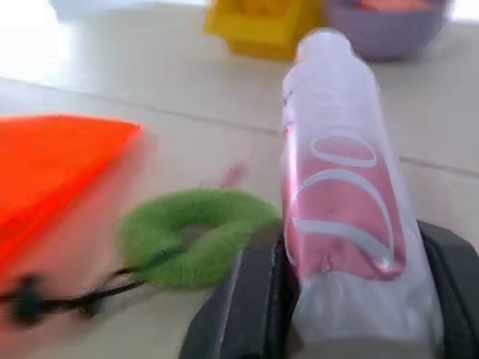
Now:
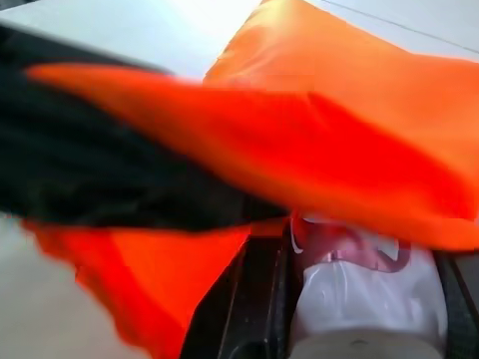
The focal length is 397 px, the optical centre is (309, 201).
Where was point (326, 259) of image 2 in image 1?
moved
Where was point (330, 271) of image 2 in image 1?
moved
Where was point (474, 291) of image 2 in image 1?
on the gripper
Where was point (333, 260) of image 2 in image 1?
moved
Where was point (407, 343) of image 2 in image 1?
on the gripper
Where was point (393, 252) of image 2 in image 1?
moved
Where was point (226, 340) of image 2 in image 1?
on the gripper
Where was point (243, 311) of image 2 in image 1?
on the gripper
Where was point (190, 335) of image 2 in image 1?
on the gripper
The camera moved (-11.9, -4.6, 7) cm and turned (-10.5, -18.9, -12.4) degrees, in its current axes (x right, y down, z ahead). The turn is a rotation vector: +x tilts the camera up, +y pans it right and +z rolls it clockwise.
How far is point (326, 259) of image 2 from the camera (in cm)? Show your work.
In image 1: it moved, so can't triangulate
Depth: about 6.6 cm
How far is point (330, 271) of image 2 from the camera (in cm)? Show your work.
In image 1: it moved, so can't triangulate
Depth: about 6.4 cm
